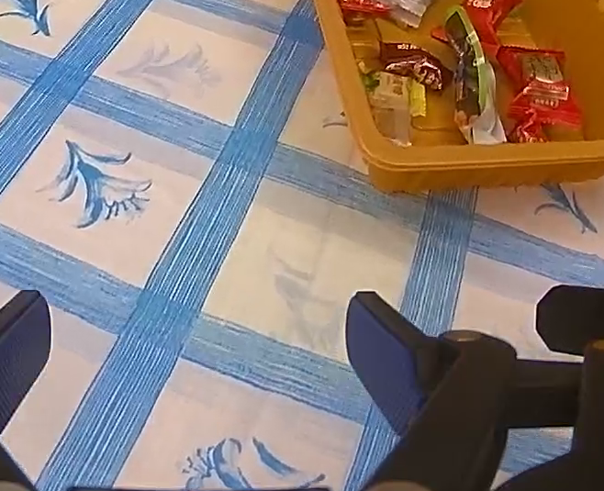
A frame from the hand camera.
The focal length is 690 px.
1. how far away is point [251, 351] from point [595, 368]
I need it in cm. Round it. Digits only.
23
2. At what distance from the camera does point [231, 339] appear (cm)? Round it. Digits only.
31
3. What's the distance from my viewpoint to point [79, 272] (cm)? Round it. Digits only.
31
4. How far does point [231, 339] sit from point [218, 26] (cm)? Round it. Digits only.
22
5. What's the distance to point [287, 433] from the camera position (cm)? Round it. Digits only.
29
6. How much extra depth does point [218, 26] have over point [595, 368] (cm)? Round it. Digits only.
33
7. Checking: how far is point [91, 452] from my camera right now (cm)? Round it. Digits only.
27
